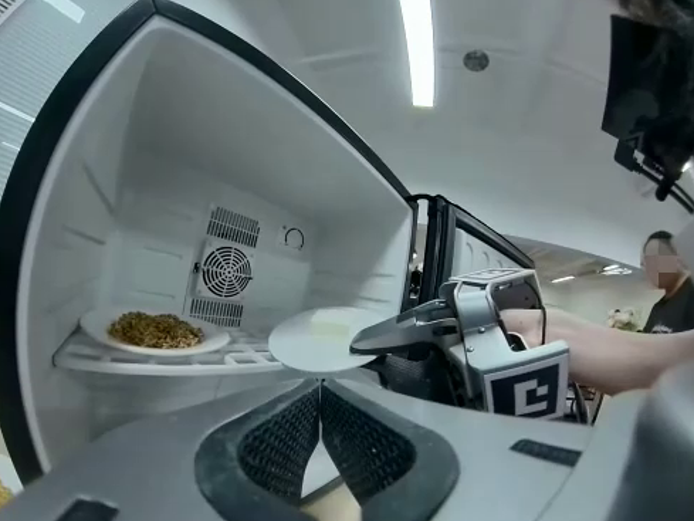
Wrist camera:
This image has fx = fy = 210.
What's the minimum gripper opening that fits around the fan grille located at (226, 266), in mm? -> Roughly 77 mm
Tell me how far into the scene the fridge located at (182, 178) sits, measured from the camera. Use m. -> Roughly 0.266 m
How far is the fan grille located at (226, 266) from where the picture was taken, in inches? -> Roughly 12.6 in
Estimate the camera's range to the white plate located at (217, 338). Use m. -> Roughly 0.206 m
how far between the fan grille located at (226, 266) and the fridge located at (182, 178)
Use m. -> Roughly 0.148 m
